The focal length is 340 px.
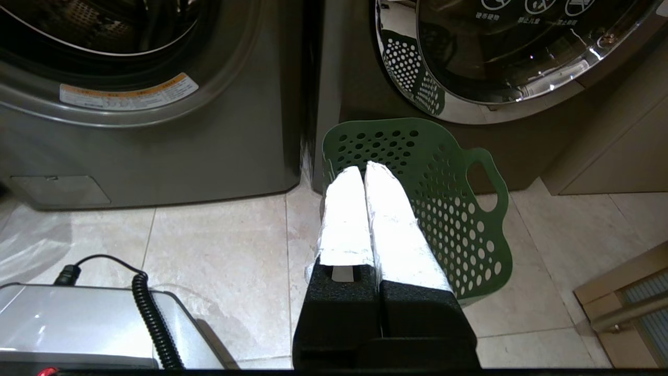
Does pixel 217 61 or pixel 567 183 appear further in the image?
pixel 567 183

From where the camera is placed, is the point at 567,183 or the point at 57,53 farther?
the point at 567,183

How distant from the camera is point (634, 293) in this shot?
0.712m

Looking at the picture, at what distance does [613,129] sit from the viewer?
2.759 feet

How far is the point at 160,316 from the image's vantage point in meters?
0.499

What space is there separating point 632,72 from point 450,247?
53.8 cm

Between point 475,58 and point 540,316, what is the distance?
2.120ft

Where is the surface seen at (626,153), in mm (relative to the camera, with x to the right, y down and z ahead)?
(797, -93, 908)

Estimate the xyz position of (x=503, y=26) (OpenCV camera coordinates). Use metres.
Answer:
(0.291, -0.278, 0.575)

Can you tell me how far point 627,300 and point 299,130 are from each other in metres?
0.822

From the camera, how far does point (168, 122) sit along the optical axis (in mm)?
676

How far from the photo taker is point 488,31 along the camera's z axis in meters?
0.580

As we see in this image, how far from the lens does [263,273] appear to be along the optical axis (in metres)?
0.820

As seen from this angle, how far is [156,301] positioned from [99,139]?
367 millimetres

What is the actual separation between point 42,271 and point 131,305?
0.450 meters

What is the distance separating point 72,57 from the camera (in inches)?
24.50

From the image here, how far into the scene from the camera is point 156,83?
641 millimetres

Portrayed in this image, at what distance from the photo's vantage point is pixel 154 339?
0.476 meters

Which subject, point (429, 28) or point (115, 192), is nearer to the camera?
point (429, 28)

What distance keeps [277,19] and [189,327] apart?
1.693 feet

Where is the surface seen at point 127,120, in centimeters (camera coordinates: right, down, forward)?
(-40.8, -13.3, 65.7)
